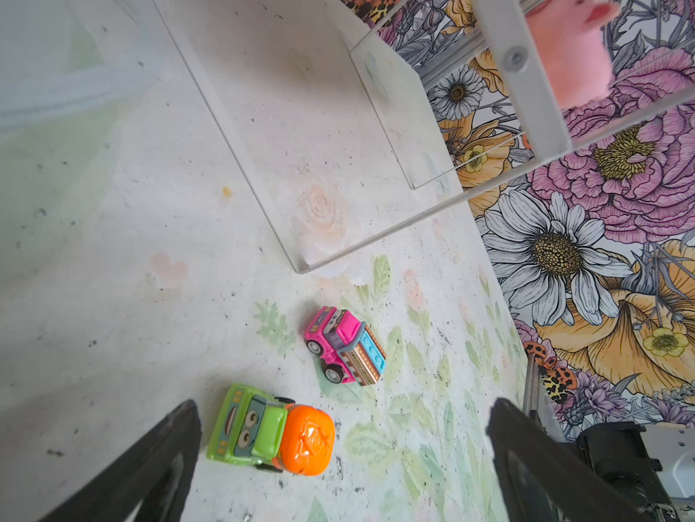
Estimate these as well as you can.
The surface at [447, 413] lies at roughly 12.4 inches from the camera.
Measured point to point, the surface at [680, 158] and the surface at [167, 148] are 34.2 inches apart.
The surface at [520, 86] is at a depth of 4.3 inches.
Taking depth into account, the surface at [447, 413] and the surface at [554, 65] are 11.7 inches apart.
The surface at [340, 83] lies at roughly 13.9 inches from the camera.
Looking at the surface at [251, 326] and the surface at [554, 65], the camera sits closer to the surface at [554, 65].
